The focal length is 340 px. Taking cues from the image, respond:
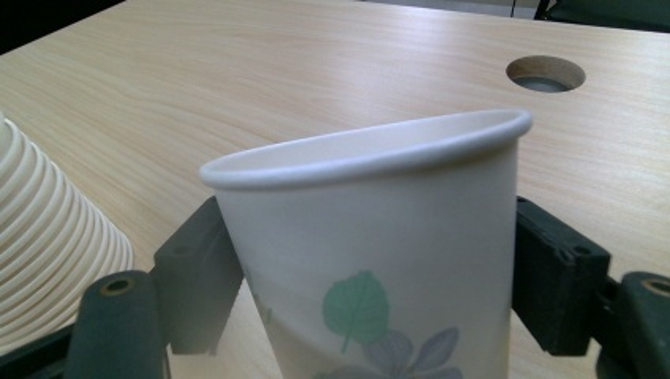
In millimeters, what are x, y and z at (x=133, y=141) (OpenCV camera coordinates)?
(-146, -35, 248)

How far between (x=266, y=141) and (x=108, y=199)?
0.338 feet

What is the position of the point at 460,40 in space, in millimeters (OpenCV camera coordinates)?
(105, -124, 285)

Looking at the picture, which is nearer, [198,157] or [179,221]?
[179,221]

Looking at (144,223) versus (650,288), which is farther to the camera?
(144,223)

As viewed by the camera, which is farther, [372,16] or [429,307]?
[372,16]

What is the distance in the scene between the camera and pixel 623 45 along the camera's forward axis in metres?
0.25

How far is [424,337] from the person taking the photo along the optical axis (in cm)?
6.2

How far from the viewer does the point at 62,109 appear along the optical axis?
29.5cm

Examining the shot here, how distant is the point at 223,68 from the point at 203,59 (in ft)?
0.12

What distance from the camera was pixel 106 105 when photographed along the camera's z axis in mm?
290

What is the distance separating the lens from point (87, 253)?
14.5 centimetres

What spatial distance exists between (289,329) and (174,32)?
1.342 ft

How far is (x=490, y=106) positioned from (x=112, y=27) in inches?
17.56

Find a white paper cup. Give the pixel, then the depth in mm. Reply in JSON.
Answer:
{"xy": [372, 206], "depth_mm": 54}

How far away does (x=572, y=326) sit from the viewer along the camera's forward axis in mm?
69

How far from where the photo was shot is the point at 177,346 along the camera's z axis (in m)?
0.07

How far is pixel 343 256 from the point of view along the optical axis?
0.06 meters
